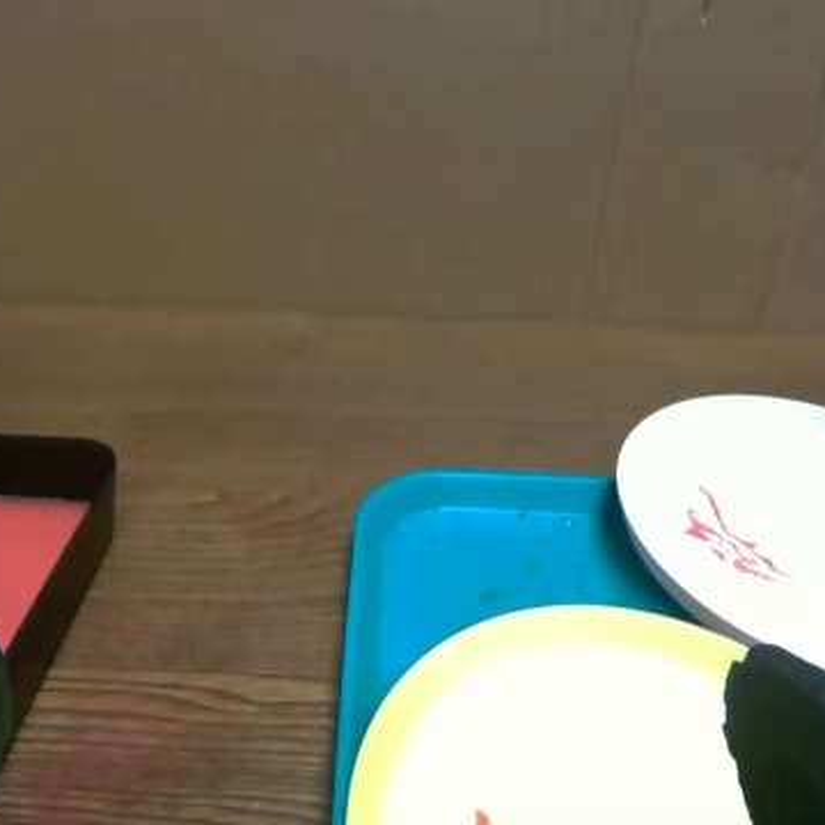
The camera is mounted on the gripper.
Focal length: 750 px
If the yellow-green plate at 548,723 were nudged toward the picture's centre line, which way would it travel, left or right?
(A) left (B) right
=> A
To keep a napkin apart from the yellow-green plate at 548,723, which side of the photo, right or left, should it be placed on?
(A) right (B) left
=> B
